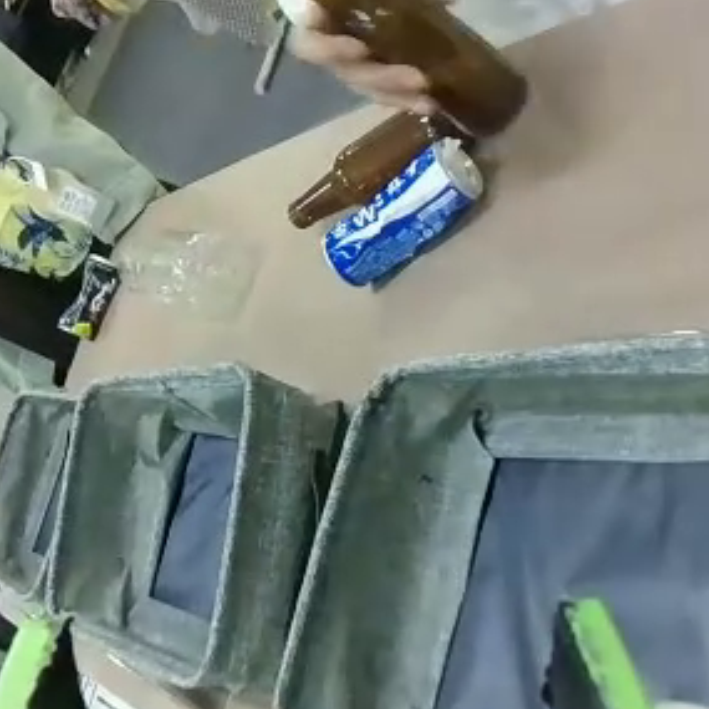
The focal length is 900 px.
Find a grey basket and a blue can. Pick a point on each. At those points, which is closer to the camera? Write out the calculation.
Grey basket: at (697, 421), depth: about 41.3 cm
Blue can: at (436, 190), depth: about 61.2 cm
Depths: 41.3 < 61.2
Closer to the camera: grey basket
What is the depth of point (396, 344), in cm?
65.8
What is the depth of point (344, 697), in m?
0.489
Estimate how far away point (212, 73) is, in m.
4.086
